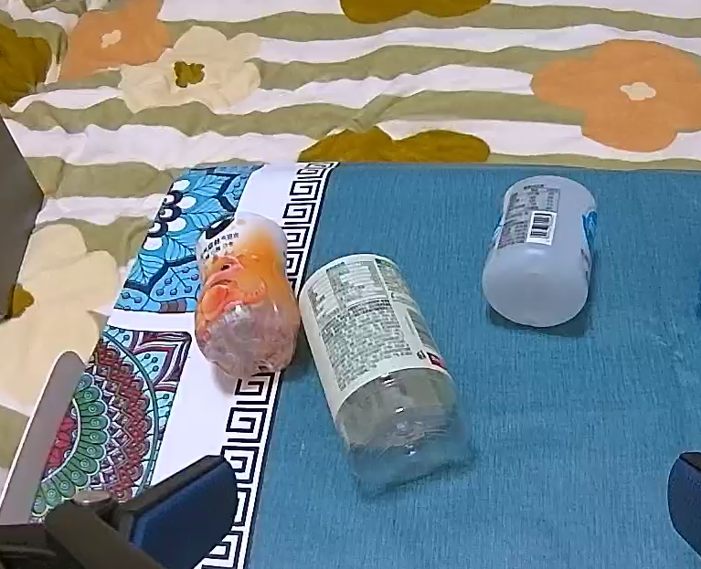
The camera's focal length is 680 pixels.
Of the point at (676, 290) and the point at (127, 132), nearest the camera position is the point at (676, 290).
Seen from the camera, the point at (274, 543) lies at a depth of 12.6 inches.
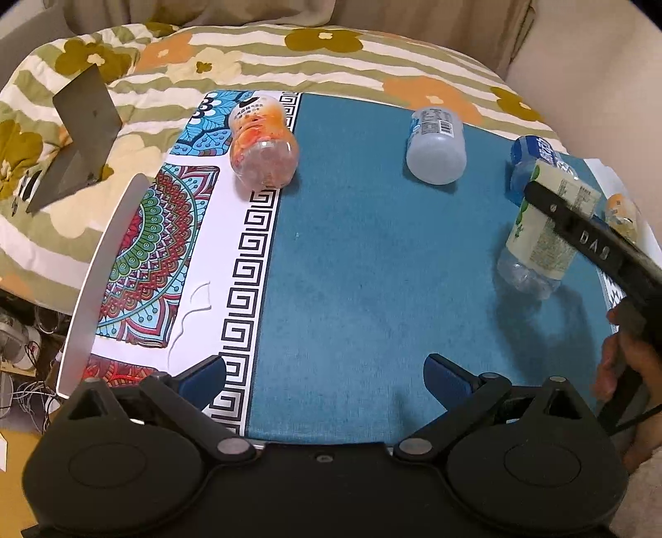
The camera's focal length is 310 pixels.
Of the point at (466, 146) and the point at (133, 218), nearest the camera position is the point at (133, 218).
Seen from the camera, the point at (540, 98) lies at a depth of 33.8 inches.
